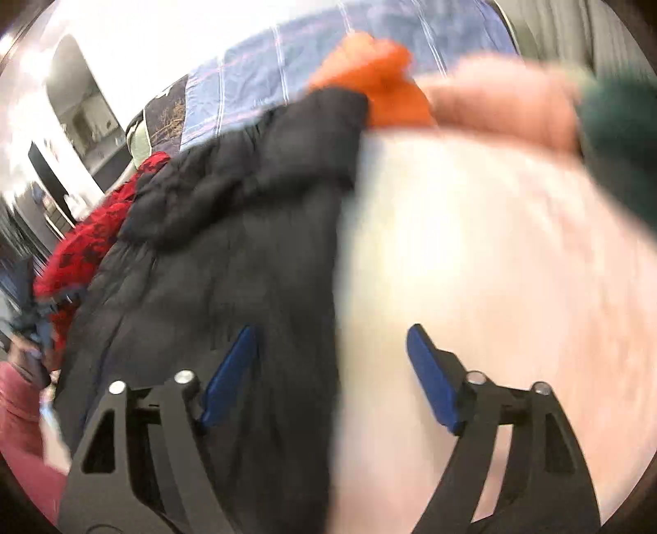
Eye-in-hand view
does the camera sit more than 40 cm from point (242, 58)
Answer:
Yes
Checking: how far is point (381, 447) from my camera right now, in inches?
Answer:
Maybe 4.2 in.
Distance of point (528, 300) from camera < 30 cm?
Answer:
Yes
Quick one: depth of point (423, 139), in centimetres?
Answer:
Its depth is about 31.5 cm.
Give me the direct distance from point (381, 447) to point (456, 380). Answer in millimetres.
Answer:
Straight line: 67 mm.
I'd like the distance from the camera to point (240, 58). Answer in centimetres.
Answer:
Somewhere near 84.8 cm.
